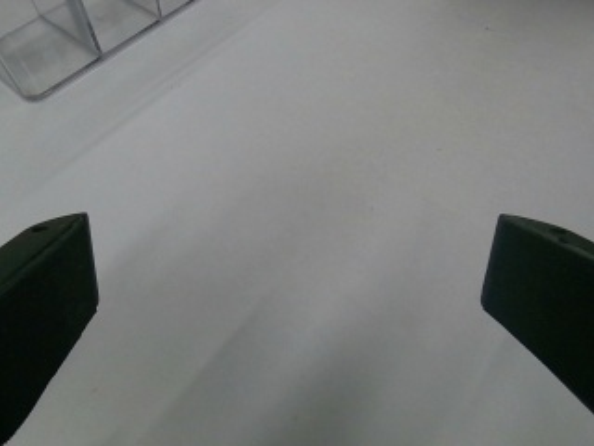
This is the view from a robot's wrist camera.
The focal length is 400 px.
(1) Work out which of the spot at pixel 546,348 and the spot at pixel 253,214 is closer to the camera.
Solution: the spot at pixel 546,348
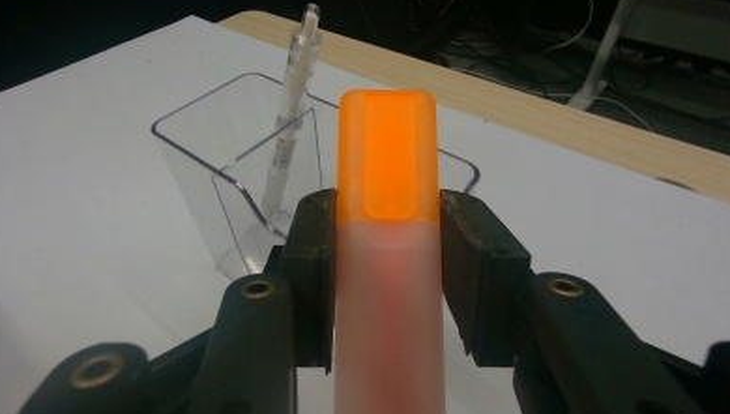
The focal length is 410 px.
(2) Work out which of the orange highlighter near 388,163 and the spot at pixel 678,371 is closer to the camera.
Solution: the spot at pixel 678,371
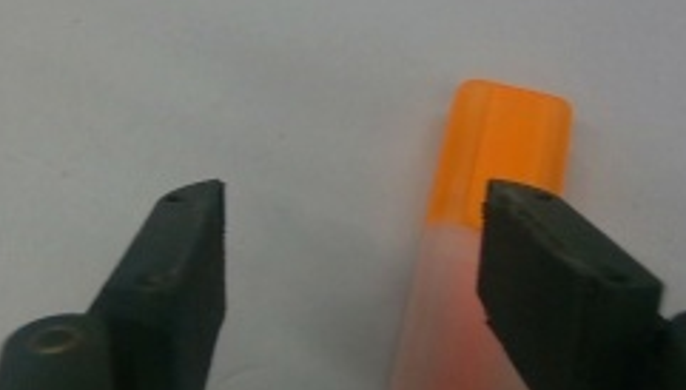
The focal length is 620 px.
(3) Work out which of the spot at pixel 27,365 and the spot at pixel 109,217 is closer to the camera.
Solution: the spot at pixel 27,365
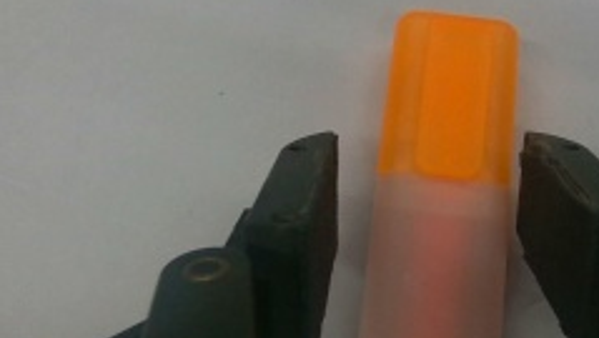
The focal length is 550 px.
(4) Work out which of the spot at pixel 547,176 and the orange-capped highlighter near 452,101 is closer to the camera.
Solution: the spot at pixel 547,176
